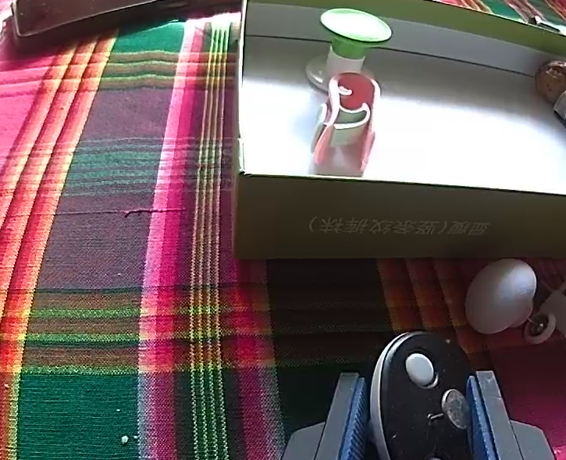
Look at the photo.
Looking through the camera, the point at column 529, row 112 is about 23.5 cm away.
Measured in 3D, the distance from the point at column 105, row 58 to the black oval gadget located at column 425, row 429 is 21.6 cm.
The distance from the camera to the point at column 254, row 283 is 14.8 cm.
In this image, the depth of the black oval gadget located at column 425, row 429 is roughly 10.4 cm.
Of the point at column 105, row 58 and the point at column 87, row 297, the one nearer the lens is the point at column 87, row 297.
